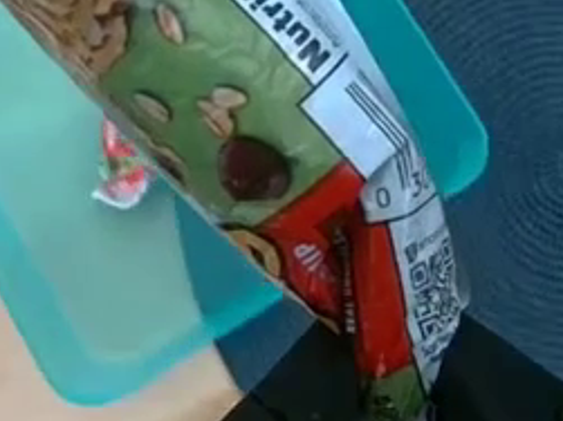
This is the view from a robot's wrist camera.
From the lens, the spot at 330,32 is about 80 mm away.
The z-distance from the camera to the spot at 232,263 is 331 mm.
Taking the spot at 478,397 as the reference, the spot at 135,401 is farther away by 244 mm.
Measured in 3D, the distance from the spot at 478,397 to the spot at 135,401 is 266 mm.
